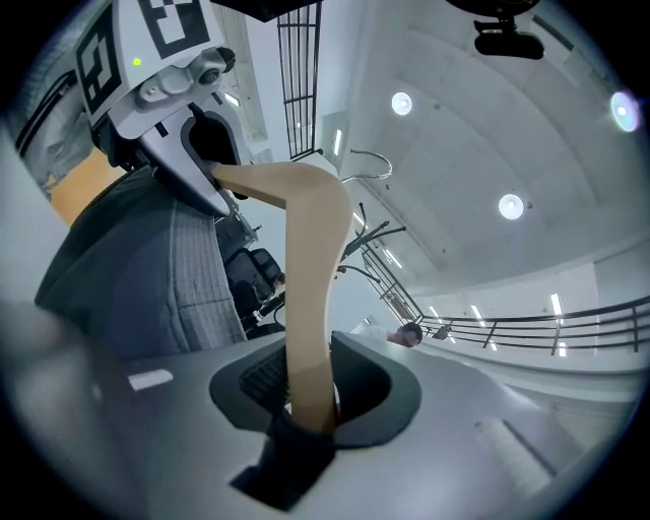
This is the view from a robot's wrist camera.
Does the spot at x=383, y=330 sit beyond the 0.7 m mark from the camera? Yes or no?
yes

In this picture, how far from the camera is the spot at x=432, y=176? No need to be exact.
It's 3.7 m away.

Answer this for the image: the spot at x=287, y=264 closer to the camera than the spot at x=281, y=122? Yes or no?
yes

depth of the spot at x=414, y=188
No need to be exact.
4.4 m.

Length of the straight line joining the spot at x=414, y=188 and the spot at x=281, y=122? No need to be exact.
I'd say 4.4 m.

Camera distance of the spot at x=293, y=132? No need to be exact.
That's 3.2 m.

